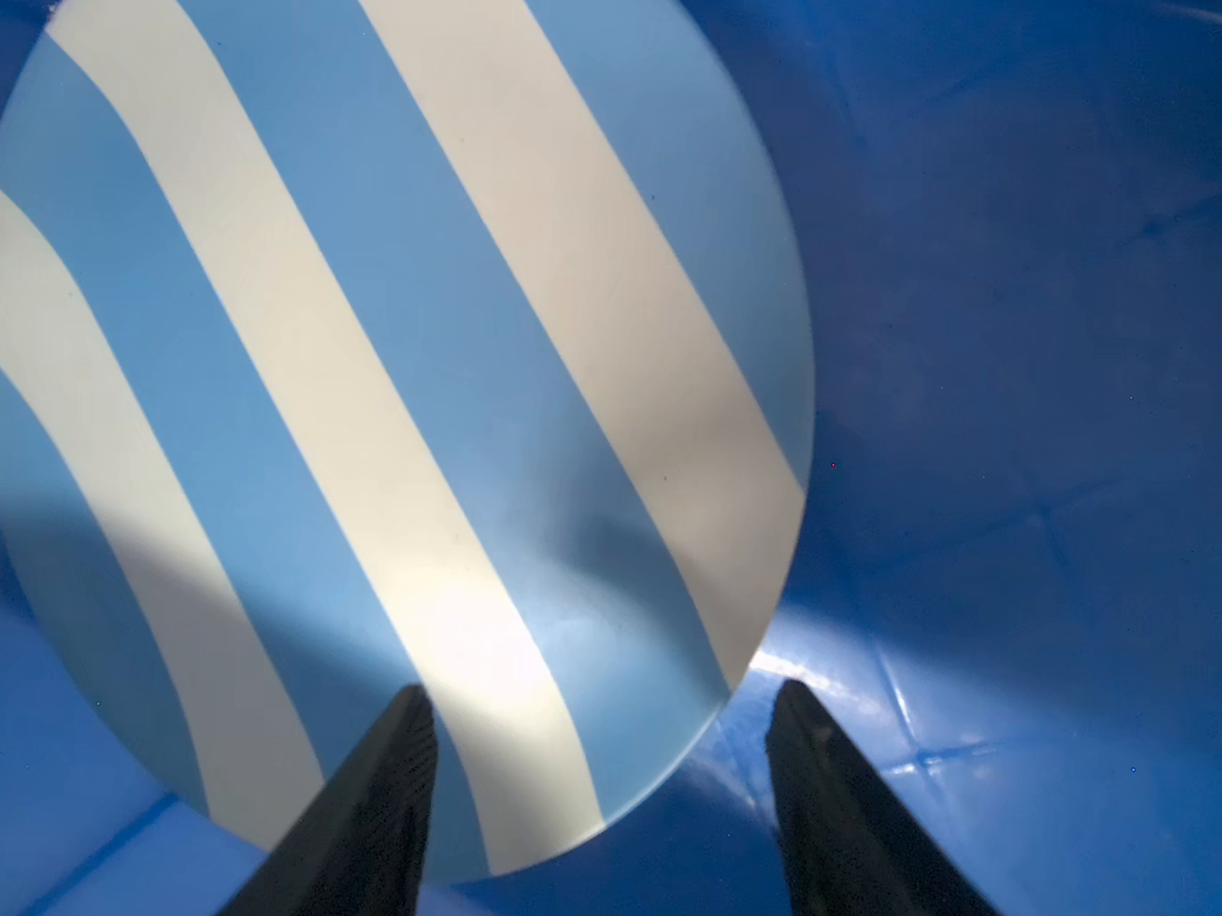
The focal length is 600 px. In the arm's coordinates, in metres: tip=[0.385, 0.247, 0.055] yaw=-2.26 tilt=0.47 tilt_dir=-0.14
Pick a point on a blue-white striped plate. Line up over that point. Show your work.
Blue-white striped plate: pixel (394, 362)
Spot straight below the gripper: (625, 643)
Gap right in the image ≈ -0.048 m
Gap up in the image ≈ 0.051 m
Image right, in the arm's axes = (cos(yaw), sin(yaw)) = (cos(-2.26), sin(-2.26)) = (-0.636, -0.772)
Image up, in the arm's axes = (-sin(yaw), cos(yaw)) = (0.772, -0.636)
Move = gap right · image right + gap up · image up = -0.048 · (-0.636, -0.772) + 0.051 · (0.772, -0.636) = (0.070, 0.005) m
Goal = tip + move = (0.385, 0.247) + (0.070, 0.005) = (0.455, 0.252) m
Distance to move = √(0.070² + 0.005²) = 0.070 m
Already lined up (within 0.02 m)? 0.070 ≥ 0.02, so no
